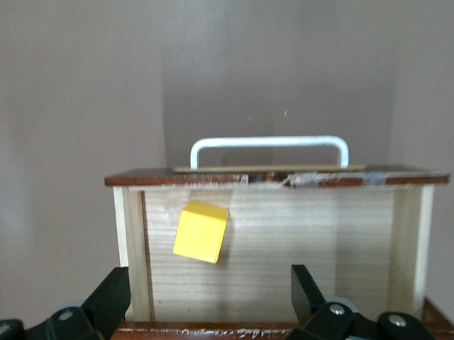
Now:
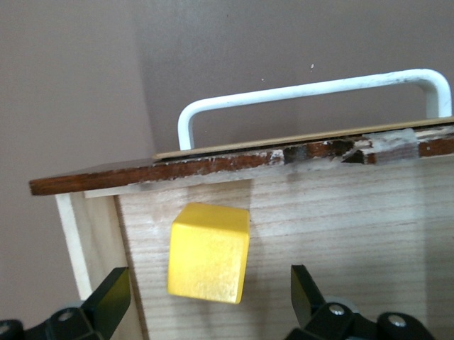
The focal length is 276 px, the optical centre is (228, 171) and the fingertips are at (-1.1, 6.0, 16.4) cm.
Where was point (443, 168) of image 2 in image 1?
[350, 194]
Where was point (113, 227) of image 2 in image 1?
[139, 210]
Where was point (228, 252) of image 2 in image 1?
[213, 231]
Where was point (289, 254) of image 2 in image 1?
[251, 240]
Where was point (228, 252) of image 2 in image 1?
[212, 231]
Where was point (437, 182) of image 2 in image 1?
[346, 203]
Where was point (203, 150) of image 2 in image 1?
[204, 169]
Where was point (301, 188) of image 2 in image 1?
[263, 197]
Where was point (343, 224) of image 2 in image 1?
[287, 224]
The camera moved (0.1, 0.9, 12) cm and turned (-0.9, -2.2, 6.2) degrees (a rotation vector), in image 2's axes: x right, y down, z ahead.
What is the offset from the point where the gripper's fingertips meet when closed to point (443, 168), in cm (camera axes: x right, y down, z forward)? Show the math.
Match in image 1: (350, 194)
Lens distortion: small
Without the rotation = (350, 194) rotated by (0.9, 2.2, -6.2) degrees = (364, 176)
Parallax in x = 364 - 443 = -79 px
Pixels from centre = 364 - 228 = 136 px
Depth = (focal length * move right - pixels from centre * move ahead) / parallax = (276 * 0.1 - 136 * 12) / (-79) = (27.6 - 1632) / (-79) = -1604.4 / (-79) = 20.3 cm
Right of the camera ≈ 16.0 cm
Down from the camera ≈ -0.2 cm
From the fingertips = (right, down, depth) - fingertips = (16.0, -0.2, 20.3) - (-1.1, 6.0, 16.4) = (17.1, -6.2, 3.9) cm
Between the fingers? no
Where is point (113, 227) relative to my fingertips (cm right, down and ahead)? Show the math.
Match in image 1: (139, 210)
Lens distortion: small
Without the rotation = (139, 210) rotated by (0.9, 2.2, -6.2) degrees = (155, 214)
Parallax in x = 155 - 113 = 42 px
Pixels from centre = 155 - 228 = -73 px
Depth = (focal length * move right - pixels from centre * move ahead) / parallax = (276 * 0.1 - (-73) * 12) / 42 = (27.6 - (-876)) / 42 = 903.6 / 42 = 21.5 cm
Right of the camera = (x - centre x) * depth / focal length = (113 - 228) * 21.5 / 276 = -9.0 cm
Down from the camera = (y - centre y) * depth / focal length = (227 - 171) * 21.5 / 276 = 4.4 cm
From the fingertips = (right, down, depth) - fingertips = (-9.0, 4.4, 21.5) - (-1.1, 6.0, 16.4) = (-7.9, -1.6, 5.1) cm
Between the fingers? no
